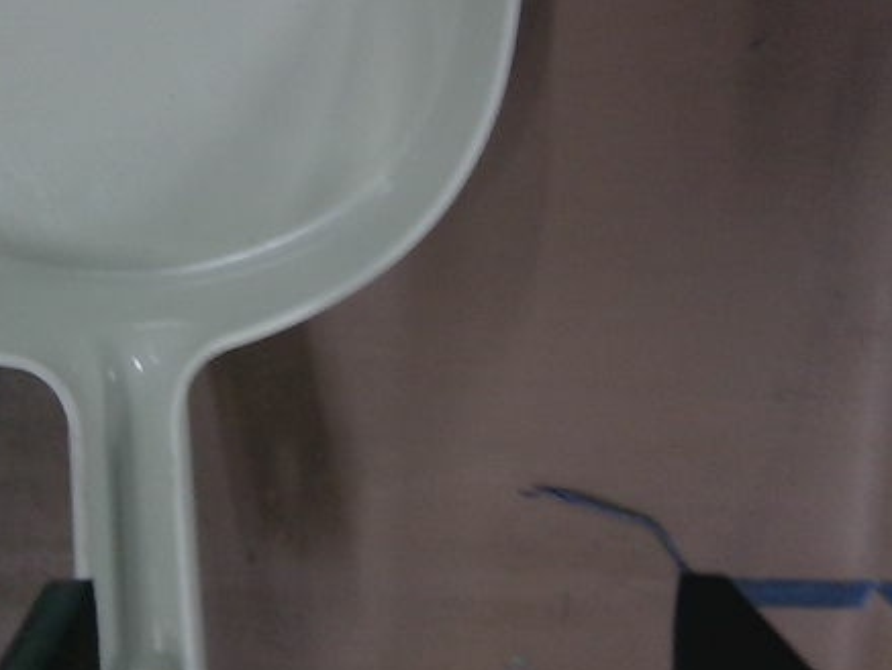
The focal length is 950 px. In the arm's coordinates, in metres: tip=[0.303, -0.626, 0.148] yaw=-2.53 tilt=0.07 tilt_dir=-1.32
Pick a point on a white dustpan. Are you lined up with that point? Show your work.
White dustpan: at (88, 72)
Spot straight below the gripper: (339, 413)
Offset right in the picture ≈ -0.077 m
Offset up in the picture ≈ 0.110 m
Picture right, in the arm's axes = (cos(yaw), sin(yaw)) = (cos(-2.53), sin(-2.53)) = (-0.819, -0.574)
Picture up, in the arm's axes = (-sin(yaw), cos(yaw)) = (0.574, -0.819)
Move = offset right × picture right + offset up × picture up = -0.077 × (-0.819, -0.574) + 0.110 × (0.574, -0.819) = (0.126, -0.046) m
New position = tip + move = (0.303, -0.626) + (0.126, -0.046) = (0.429, -0.672) m
Distance to move = √(0.126² + (-0.046)²) = 0.134 m
Lined up (within 0.02 m)? 0.134 ≥ 0.02, so no
